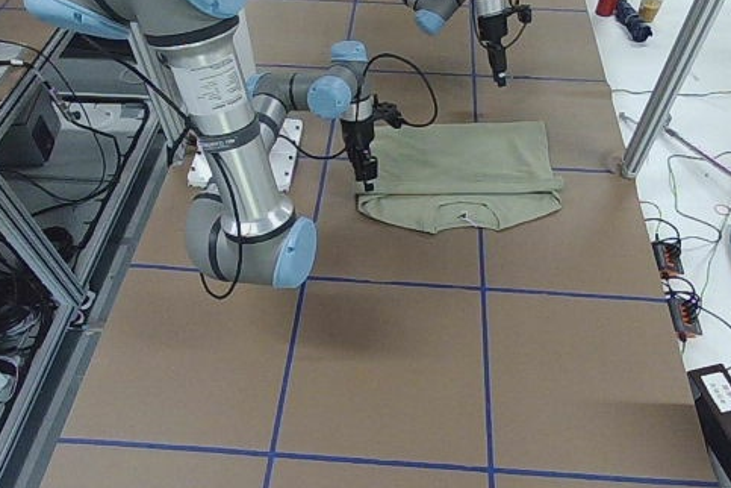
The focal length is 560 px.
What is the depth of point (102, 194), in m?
2.411
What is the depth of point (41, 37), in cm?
184.0
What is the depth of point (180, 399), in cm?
108.3
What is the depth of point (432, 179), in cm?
142.3
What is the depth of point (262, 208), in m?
0.826
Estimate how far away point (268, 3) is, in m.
1.937
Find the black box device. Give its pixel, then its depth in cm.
(34, 137), 241.9 cm
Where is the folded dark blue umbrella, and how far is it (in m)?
(625, 14), 2.030 m
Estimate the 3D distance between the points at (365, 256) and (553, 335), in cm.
44.9
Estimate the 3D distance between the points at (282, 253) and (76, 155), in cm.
215.1
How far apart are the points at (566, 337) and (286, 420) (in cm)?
59.7
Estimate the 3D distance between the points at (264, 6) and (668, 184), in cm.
142.8
